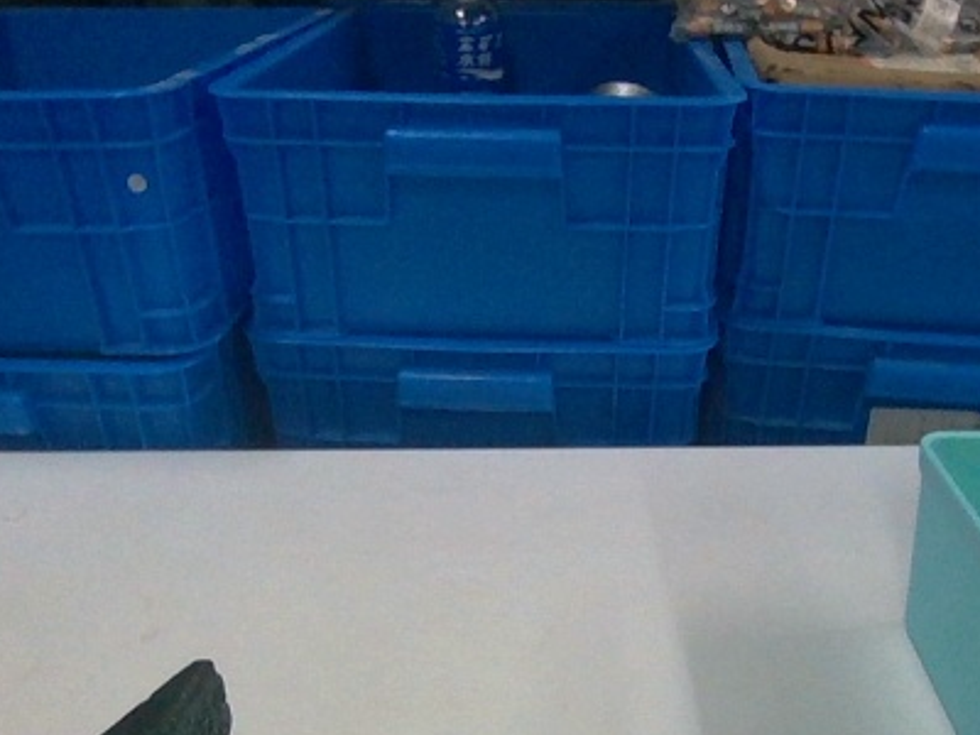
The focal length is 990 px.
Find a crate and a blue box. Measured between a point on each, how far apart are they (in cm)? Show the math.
Crate: pixel (545, 211), depth ≈ 59.7 cm
Blue box: pixel (932, 211), depth ≈ 62.7 cm
Difference across the image ≈ 24.5 cm
Depth difference = 62.7 − 59.7 = 3.0 cm
Distance = √(difference across the image² + depth difference²) = √(24.5² + 3.0²) = 24.7 cm
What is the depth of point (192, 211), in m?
0.584
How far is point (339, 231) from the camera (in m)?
0.608
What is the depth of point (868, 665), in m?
0.454
